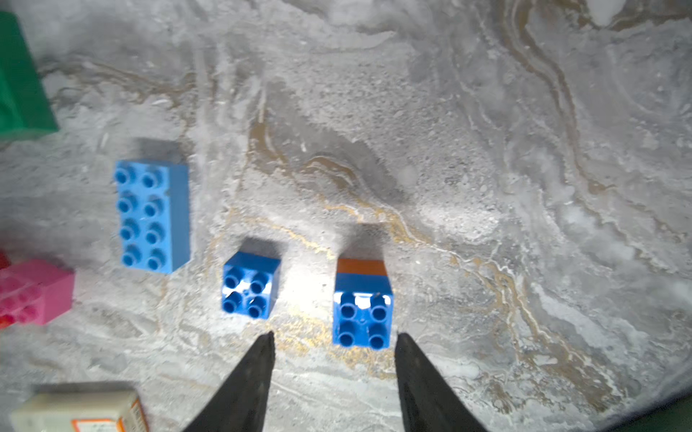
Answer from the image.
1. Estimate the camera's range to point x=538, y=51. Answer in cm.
about 13 centimeters
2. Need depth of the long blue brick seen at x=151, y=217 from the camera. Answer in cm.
about 14 centimeters
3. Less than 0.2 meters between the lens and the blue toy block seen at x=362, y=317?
yep
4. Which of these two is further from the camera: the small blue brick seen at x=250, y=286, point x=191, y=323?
point x=191, y=323
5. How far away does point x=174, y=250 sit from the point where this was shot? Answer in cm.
about 16 centimeters
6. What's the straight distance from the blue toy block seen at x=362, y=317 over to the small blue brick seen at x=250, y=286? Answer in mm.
about 69 millimeters
